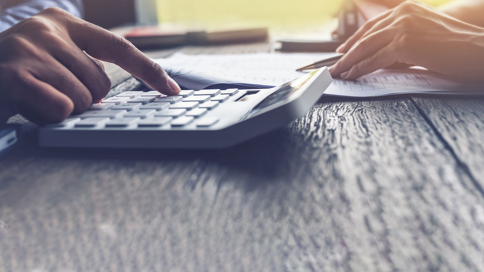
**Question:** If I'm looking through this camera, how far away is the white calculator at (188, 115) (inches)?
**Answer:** approx. 9.6 in

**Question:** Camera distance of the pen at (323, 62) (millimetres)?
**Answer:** approx. 420 mm

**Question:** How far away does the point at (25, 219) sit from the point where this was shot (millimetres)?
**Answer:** approx. 190 mm

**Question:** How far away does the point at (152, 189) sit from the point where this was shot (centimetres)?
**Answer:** approx. 20.3 cm

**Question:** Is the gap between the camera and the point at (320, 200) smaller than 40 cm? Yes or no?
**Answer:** yes

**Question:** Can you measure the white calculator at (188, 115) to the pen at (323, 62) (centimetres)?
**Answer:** approx. 21.6 cm

